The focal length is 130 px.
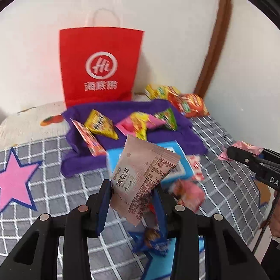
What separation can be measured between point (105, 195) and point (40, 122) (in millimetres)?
388

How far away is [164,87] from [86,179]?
1.494 ft

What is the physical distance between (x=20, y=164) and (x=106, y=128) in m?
0.242

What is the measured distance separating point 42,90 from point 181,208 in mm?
527

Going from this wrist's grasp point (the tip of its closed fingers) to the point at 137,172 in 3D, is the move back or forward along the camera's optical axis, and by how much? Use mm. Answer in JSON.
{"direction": "back", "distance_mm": 21}

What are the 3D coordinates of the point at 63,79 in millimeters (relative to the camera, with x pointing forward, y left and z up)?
(292, 203, 171)

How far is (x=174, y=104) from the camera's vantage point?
1.542 feet

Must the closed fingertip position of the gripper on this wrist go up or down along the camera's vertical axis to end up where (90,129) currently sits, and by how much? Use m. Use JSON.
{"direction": "up", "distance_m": 0.071}

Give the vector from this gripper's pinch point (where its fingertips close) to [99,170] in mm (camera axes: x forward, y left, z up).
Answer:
(139, 76, -20)

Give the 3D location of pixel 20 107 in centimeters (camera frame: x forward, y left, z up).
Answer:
(34.3, 45.4, 14.0)

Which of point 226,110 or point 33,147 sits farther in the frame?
point 226,110

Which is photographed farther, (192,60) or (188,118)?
(192,60)

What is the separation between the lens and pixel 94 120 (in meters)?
0.299

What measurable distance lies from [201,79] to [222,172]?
0.559 metres

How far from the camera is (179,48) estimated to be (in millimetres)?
483

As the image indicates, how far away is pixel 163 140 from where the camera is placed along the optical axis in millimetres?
370

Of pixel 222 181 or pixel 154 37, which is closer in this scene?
pixel 222 181

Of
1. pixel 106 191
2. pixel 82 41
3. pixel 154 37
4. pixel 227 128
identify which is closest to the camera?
pixel 106 191

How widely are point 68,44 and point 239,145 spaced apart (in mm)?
408

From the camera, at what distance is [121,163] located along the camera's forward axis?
0.375 ft

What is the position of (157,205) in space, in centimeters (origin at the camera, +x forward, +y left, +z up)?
(8.9, -1.3, -4.8)

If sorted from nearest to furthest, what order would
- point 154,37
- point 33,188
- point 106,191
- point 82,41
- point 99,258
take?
point 106,191
point 99,258
point 33,188
point 82,41
point 154,37

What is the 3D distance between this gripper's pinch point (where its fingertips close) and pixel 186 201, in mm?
129

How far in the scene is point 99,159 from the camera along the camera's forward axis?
0.252 metres

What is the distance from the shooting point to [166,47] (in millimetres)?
463

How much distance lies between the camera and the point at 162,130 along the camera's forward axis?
397 millimetres

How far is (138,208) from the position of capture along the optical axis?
0.346 ft
